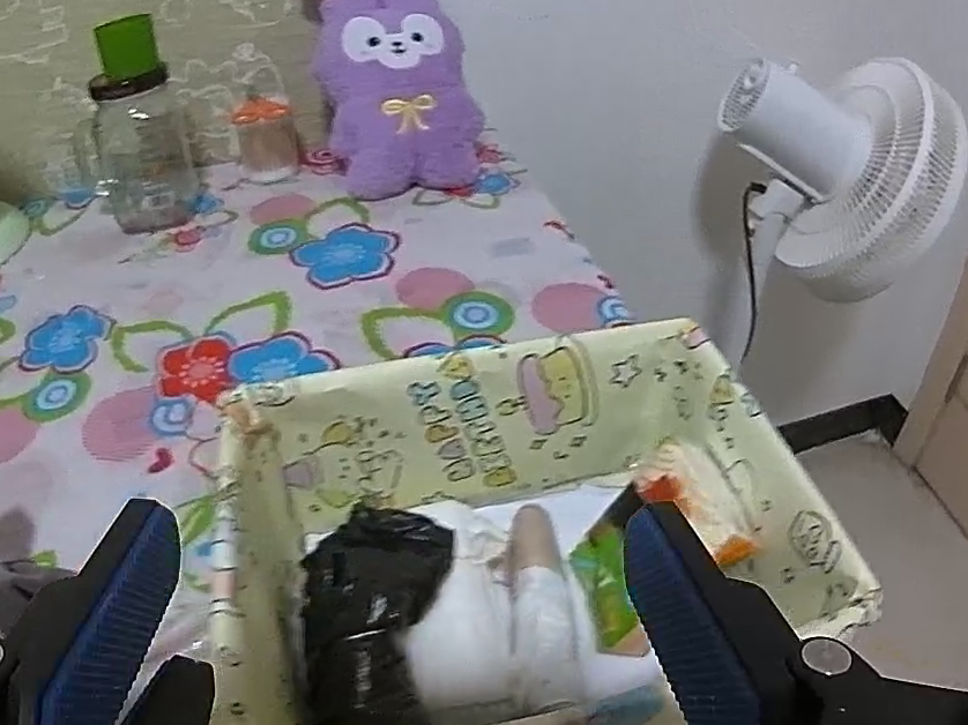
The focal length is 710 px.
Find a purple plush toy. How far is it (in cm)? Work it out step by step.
Position in the image: (389, 52)
Edge pixels: (333, 105), (461, 71)
Span in pixels = √((461 − 333)² + (105 − 71)²) = 132 px
Real span ≈ 12.0 cm
Depth = focal length × real span ÷ span in pixels = 710 × 12.0 ÷ 132 = 64.5 cm
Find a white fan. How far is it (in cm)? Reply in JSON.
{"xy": [870, 156], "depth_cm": 60.4}
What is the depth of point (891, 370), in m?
1.156
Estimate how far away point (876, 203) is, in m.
0.584
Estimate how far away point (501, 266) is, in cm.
51.7
